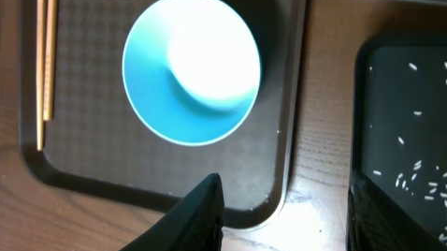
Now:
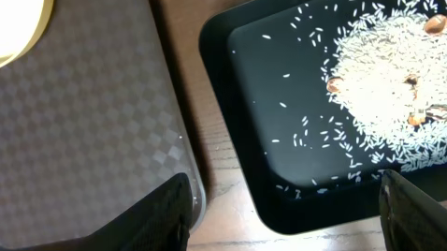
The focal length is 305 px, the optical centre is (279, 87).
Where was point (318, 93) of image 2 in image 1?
[444, 143]
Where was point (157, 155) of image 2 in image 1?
[245, 140]
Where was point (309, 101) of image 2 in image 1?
[430, 147]
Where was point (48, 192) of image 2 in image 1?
[117, 132]
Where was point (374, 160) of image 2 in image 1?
out of view
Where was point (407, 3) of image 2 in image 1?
out of view
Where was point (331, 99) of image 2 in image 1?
out of view
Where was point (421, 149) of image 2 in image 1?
out of view
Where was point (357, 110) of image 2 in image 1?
out of view
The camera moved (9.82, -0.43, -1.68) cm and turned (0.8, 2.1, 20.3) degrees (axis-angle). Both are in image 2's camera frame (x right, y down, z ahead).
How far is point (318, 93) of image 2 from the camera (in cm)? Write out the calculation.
In image 1: (444, 143)
Lens distortion: small
With the camera's turn undone = (444, 143) rotated by (-0.8, -2.1, -20.3) degrees = (440, 88)
Disparity in x = 440 - 318 = 122 px
Pixels from centre = 440 - 279 = 161 px
Depth = (focal length · move right - pixels from centre · move ahead) / disparity = (305 · 9.82 - 161 · (-1.68)) / 122 = (2995.1 - (-270.48)) / 122 = 3265.58 / 122 = 26.8 cm
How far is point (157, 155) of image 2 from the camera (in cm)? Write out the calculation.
In image 1: (245, 140)
Lens distortion: small
With the camera's turn undone = (245, 140) rotated by (-0.8, -2.1, -20.3) degrees = (255, 155)
Disparity in x = 255 - 157 = 98 px
Pixels from centre = 255 - 279 = -24 px
Depth = (focal length · move right - pixels from centre · move ahead) / disparity = (305 · 9.82 - (-24) · (-1.68)) / 98 = (2995.1 - 40.32) / 98 = 2954.78 / 98 = 30.2 cm
